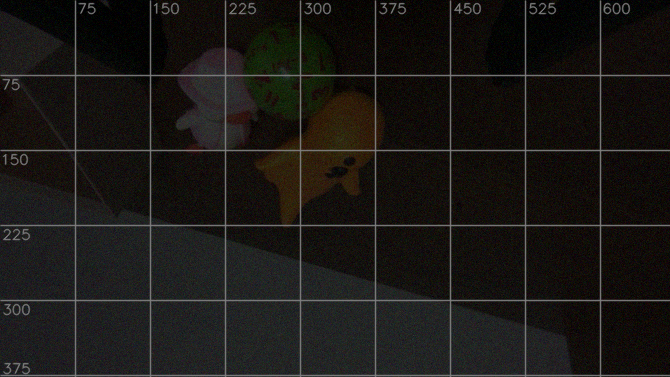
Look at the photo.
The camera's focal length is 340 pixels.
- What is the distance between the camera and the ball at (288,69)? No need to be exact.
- 21 centimeters
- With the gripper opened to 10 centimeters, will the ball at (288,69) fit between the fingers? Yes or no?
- yes
